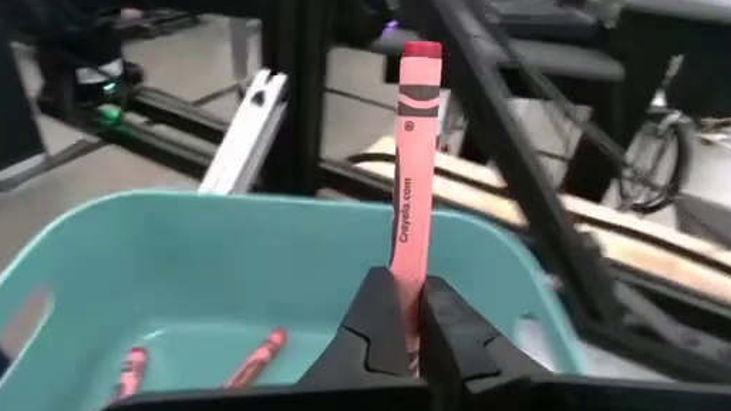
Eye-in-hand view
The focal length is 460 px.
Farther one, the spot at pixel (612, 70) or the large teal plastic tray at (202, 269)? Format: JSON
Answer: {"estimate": "spot at pixel (612, 70)"}
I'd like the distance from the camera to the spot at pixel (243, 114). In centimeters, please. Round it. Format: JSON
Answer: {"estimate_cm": 28}
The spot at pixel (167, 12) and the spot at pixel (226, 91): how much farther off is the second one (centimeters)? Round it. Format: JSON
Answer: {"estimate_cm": 174}
